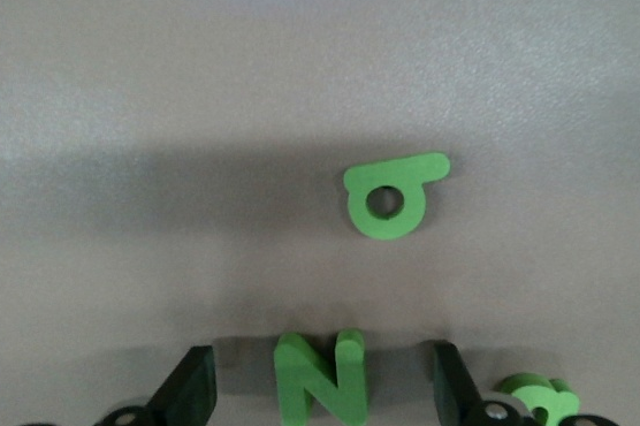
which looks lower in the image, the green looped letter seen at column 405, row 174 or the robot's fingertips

The robot's fingertips.

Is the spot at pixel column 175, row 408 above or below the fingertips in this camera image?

Below.

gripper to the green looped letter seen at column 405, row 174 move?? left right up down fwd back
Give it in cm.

Right by 2.6 cm / up by 6.9 cm / back by 2.2 cm.

